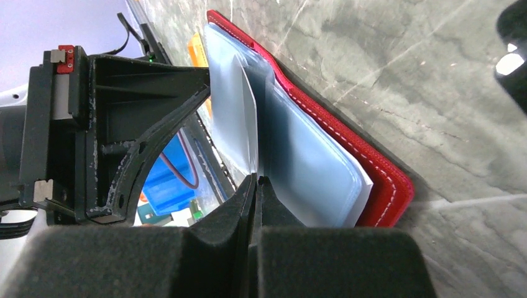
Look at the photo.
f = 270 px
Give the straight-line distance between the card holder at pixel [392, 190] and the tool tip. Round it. 8 cm
